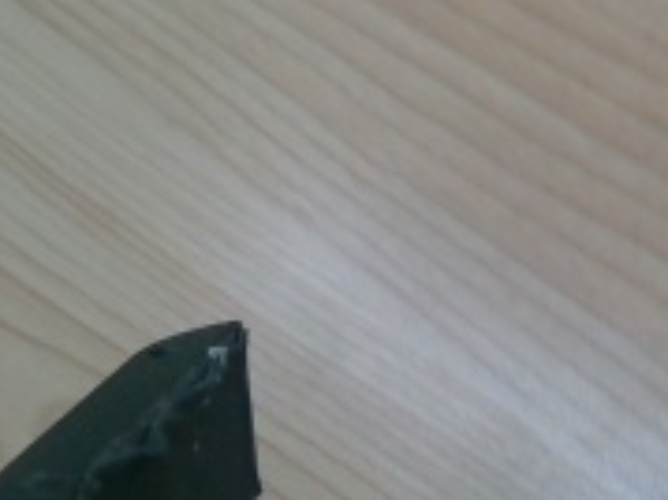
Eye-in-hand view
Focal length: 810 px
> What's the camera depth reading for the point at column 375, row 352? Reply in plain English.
Its depth is about 15.1 cm.
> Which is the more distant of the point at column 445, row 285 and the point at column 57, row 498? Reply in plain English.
Farther: the point at column 445, row 285
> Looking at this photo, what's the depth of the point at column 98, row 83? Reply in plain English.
I'd say 20.5 cm.
